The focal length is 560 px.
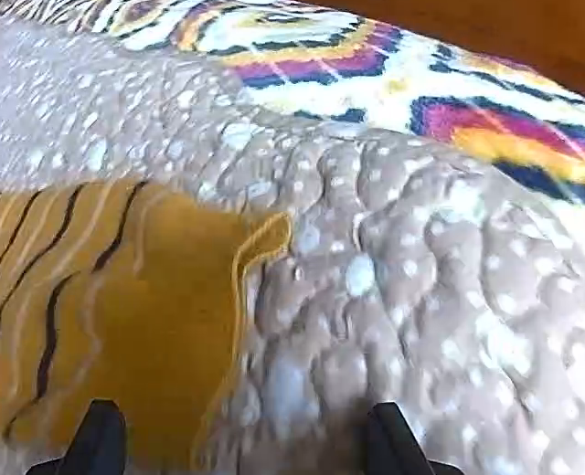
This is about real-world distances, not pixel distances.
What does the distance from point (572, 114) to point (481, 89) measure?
3.5cm

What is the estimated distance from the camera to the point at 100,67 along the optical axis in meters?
0.340

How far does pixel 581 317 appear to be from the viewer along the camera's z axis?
0.366 ft

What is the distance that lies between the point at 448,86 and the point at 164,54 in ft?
0.558

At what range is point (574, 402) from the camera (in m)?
0.101

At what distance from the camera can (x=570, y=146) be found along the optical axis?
156mm

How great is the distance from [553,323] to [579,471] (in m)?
0.032

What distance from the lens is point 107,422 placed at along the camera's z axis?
0.098m

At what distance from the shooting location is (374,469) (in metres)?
0.095

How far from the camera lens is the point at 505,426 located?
0.102m

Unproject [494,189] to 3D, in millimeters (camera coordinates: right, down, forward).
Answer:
(53, -13, 141)

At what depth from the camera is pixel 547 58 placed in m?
0.819

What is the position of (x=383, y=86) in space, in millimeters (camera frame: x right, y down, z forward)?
(35, -57, 207)

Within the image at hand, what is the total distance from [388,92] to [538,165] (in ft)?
0.226

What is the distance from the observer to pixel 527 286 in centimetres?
11.7

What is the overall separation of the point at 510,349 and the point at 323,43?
0.177 meters

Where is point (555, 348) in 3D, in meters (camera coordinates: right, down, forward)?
(0.055, 0.022, 0.107)
